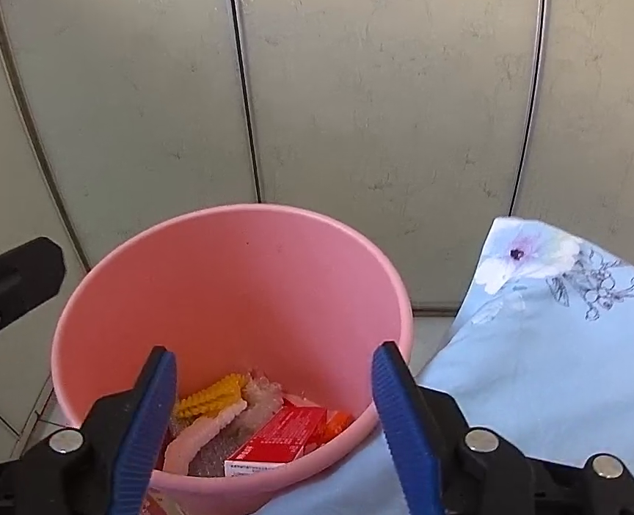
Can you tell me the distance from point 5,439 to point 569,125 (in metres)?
0.993

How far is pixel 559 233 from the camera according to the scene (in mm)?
299

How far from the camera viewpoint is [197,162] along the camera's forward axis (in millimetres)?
651

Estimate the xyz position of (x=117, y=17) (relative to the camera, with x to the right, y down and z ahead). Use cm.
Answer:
(-26.1, -32.0, 50.0)

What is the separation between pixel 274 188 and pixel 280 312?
0.322 meters

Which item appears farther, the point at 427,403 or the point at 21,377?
the point at 21,377

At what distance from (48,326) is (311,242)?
0.619 m

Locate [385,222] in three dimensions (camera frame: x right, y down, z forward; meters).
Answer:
(0.107, -0.054, 0.701)

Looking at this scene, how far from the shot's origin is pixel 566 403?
21.7cm

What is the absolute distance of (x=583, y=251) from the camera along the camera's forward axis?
0.282m

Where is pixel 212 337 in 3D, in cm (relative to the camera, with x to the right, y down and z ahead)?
(-9.3, 7.2, 39.7)

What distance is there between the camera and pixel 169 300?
1.156 ft

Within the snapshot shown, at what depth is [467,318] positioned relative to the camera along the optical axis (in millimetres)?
298

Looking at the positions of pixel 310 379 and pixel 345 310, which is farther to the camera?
pixel 310 379

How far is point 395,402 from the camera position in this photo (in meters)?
0.101

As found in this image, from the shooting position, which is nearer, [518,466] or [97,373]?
[518,466]

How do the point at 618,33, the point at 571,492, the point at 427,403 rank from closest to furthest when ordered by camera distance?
the point at 571,492 < the point at 427,403 < the point at 618,33

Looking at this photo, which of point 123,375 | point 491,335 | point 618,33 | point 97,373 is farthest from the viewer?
point 618,33

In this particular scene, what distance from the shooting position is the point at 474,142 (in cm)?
59.4

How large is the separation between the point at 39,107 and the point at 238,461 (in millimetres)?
635

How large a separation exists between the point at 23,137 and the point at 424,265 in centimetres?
70.2

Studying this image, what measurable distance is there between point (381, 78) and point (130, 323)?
0.424m

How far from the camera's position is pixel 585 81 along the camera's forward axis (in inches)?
20.03
